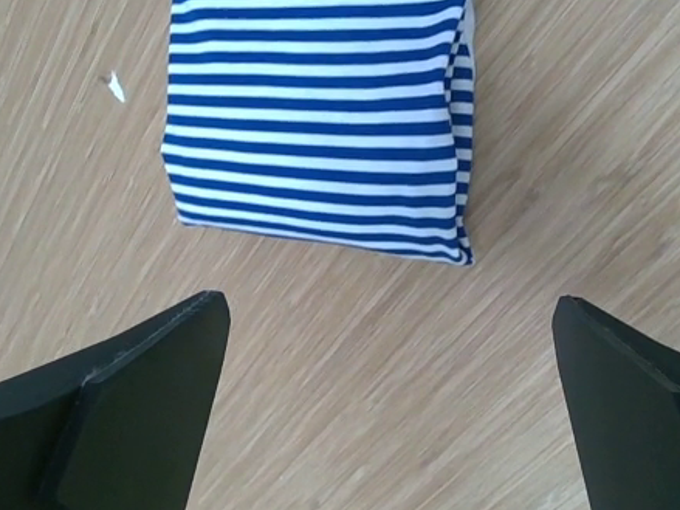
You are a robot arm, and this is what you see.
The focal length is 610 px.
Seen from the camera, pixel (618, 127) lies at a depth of 23.2 cm.
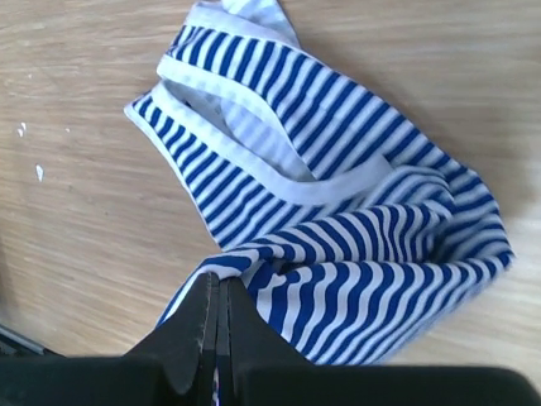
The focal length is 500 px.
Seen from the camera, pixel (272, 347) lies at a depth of 8.7 cm.
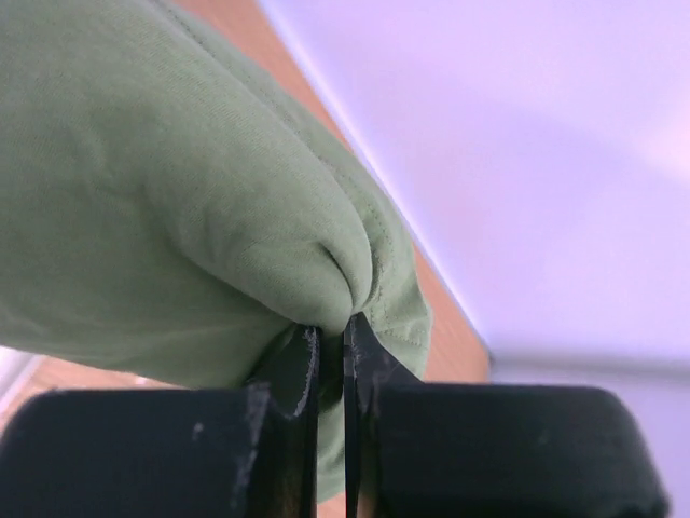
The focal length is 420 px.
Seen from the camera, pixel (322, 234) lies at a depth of 12.0 cm.
